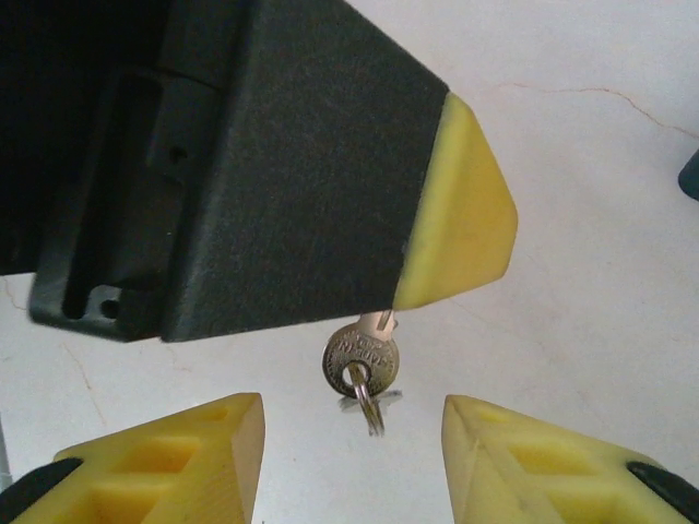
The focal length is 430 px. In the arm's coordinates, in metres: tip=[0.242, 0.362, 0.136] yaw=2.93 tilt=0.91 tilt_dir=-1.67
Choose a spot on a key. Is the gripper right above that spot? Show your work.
Key: at (360, 355)
Spot straight below the gripper: (391, 440)
Gap right in the picture ≈ 0.001 m
Gap up in the picture ≈ 0.015 m
Picture right, in the arm's axes = (cos(yaw), sin(yaw)) = (cos(2.93), sin(2.93)) = (-0.978, 0.210)
Picture up, in the arm's axes = (-sin(yaw), cos(yaw)) = (-0.210, -0.978)
Move = gap right * picture right + gap up * picture up = 0.001 * (-0.978, 0.210) + 0.015 * (-0.210, -0.978) = (-0.004, -0.014) m
Goal = tip + move = (0.242, 0.362) + (-0.004, -0.014) = (0.238, 0.348) m
Distance to move = sqrt((-0.004)^2 + (-0.014)^2) = 0.015 m
Lined up (within 0.02 m)? 0.015 < 0.02, so yes
